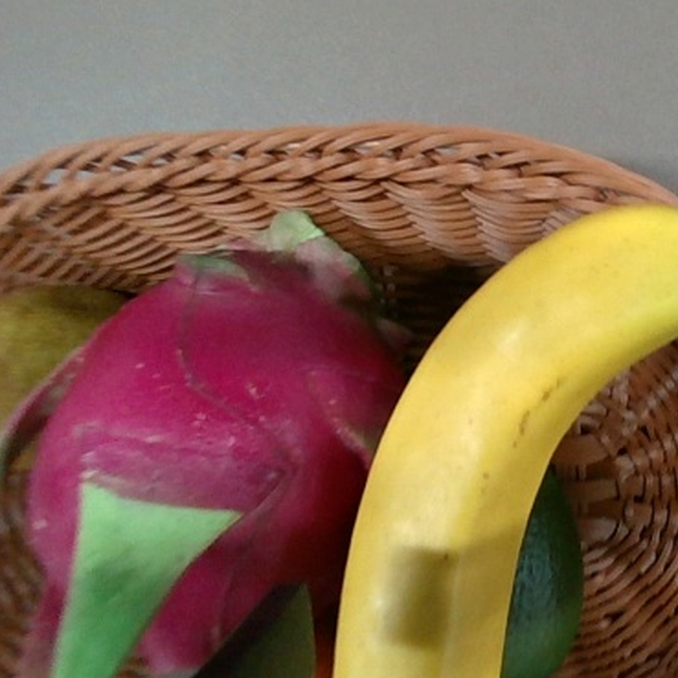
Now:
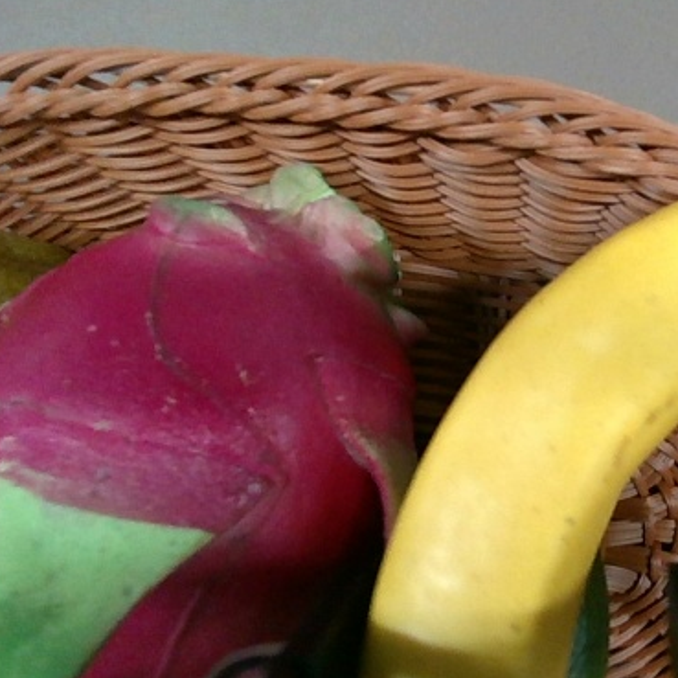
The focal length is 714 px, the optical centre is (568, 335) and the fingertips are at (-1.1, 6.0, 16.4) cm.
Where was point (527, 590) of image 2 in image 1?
[456, 529]
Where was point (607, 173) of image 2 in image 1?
[532, 198]
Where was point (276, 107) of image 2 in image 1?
[266, 170]
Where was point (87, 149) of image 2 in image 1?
[127, 215]
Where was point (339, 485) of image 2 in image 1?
[337, 469]
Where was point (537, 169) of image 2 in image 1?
[479, 198]
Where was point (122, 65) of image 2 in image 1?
[144, 148]
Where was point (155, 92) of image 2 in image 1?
[171, 169]
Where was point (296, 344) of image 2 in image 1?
[294, 362]
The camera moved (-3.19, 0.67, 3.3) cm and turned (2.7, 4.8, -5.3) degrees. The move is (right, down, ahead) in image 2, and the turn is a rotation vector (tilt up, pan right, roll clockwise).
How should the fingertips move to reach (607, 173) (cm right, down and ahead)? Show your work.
In image 1: (532, 198)
Lens distortion: small
With the camera's turn undone = (532, 198) rotated by (-2.7, -4.8, 5.3) degrees = (484, 226)
Parallax in x = 484 - 607 = -123 px
Pixels from centre = 484 - 568 = -84 px
Depth = (focal length * move right - pixels from centre * move ahead) / parallax = (714 * (-3.19) - (-84) * 3.3) / (-123) = (-2277.66 - (-277.2)) / (-123) = -2000.46 / (-123) = 16.3 cm
Right of the camera = (x - centre x) * depth / focal length = (607 - 568) * 16.3 / 714 = 0.9 cm
Down from the camera = (y - centre y) * depth / focal length = (173 - 335) * 16.3 / 714 = -3.7 cm
Offset = (right, down, depth) - fingertips = (0.9, -3.7, 16.3) - (-1.1, 6.0, 16.4) = (2.0, -9.7, -0.1) cm
Is that point where the fingertips would close? no
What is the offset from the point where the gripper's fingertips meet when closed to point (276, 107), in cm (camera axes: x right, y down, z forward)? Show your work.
In image 1: (266, 170)
Lens distortion: small
With the camera's turn undone = (266, 170) rotated by (-2.7, -4.8, 5.3) degrees = (212, 169)
Parallax in x = 212 - 276 = -64 px
Pixels from centre = 212 - 568 = -356 px
Depth = (focal length * move right - pixels from centre * move ahead) / parallax = (714 * (-3.19) - (-356) * 3.3) / (-64) = (-2277.66 - (-1174.8)) / (-64) = -1102.86 / (-64) = 17.2 cm
Right of the camera = (x - centre x) * depth / focal length = (276 - 568) * 17.2 / 714 = -7.0 cm
Down from the camera = (y - centre y) * depth / focal length = (107 - 335) * 17.2 / 714 = -5.5 cm
Offset = (right, down, depth) - fingertips = (-7.0, -5.5, 17.2) - (-1.1, 6.0, 16.4) = (-5.9, -11.5, 0.8) cm
Is that point where the fingertips would close? no
